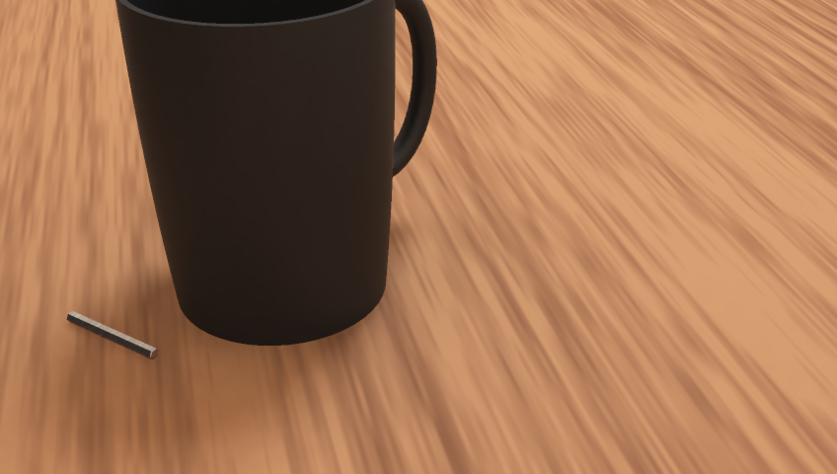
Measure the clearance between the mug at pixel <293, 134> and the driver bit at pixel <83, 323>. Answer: 1.9 centimeters.
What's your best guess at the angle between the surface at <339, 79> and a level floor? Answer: 89 deg.
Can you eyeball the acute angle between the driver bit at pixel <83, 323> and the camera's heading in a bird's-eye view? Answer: 57 deg.
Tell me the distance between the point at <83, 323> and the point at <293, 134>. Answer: 11.8 centimeters.
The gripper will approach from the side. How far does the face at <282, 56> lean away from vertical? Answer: 0 deg.
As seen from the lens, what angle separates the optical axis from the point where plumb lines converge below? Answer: 59 deg.
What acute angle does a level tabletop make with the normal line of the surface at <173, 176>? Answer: 2 deg.
